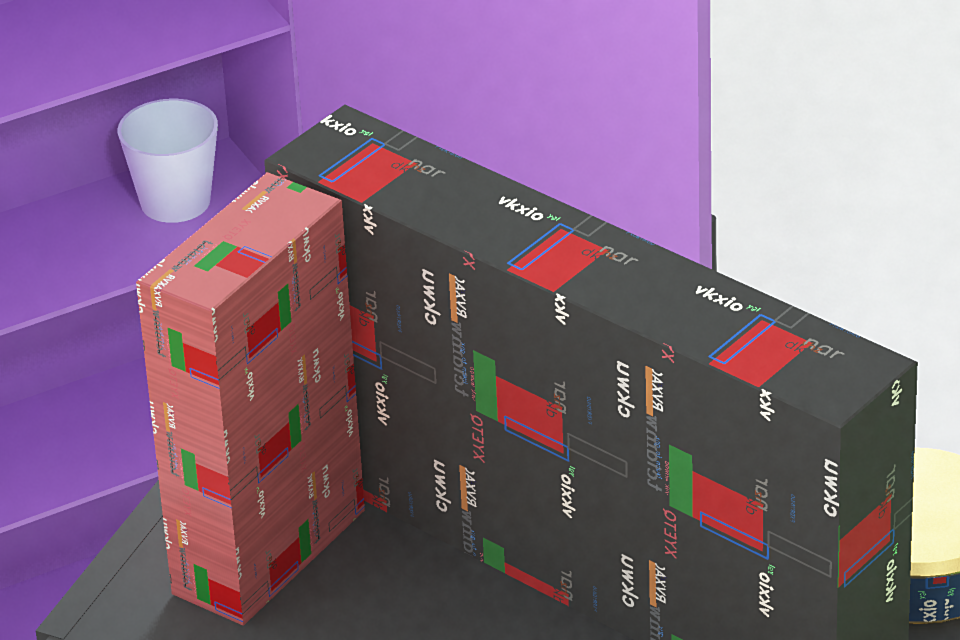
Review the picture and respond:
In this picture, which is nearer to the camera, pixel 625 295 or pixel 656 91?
pixel 625 295

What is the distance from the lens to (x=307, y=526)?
1.77m

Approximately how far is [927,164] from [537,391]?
251.2 centimetres

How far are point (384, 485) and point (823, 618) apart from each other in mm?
245

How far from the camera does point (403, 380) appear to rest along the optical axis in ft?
5.73

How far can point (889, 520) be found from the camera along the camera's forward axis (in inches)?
64.47

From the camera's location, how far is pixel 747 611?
1.67 m

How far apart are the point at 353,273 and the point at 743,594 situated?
0.725ft

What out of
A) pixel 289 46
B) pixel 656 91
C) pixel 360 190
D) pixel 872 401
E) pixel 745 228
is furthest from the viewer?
pixel 745 228

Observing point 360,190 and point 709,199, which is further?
point 709,199

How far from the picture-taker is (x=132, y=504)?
12.132 ft

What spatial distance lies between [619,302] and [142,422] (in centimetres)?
192.9

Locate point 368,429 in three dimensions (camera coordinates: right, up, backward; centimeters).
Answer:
(-4.9, -4.8, -178.2)

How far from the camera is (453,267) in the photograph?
1683mm

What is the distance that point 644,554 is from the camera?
1.70 m

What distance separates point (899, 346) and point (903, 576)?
2.26 m

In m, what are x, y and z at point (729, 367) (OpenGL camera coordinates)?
(0.099, -0.019, -1.605)

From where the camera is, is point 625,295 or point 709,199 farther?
point 709,199

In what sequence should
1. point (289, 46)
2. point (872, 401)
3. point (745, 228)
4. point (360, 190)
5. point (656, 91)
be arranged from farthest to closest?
point (745, 228) > point (289, 46) > point (656, 91) > point (360, 190) > point (872, 401)

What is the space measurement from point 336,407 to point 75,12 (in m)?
1.61

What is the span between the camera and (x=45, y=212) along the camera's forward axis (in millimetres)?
3442

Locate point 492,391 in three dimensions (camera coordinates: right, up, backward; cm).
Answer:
(0.5, -3.0, -170.8)

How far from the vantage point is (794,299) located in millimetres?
3982
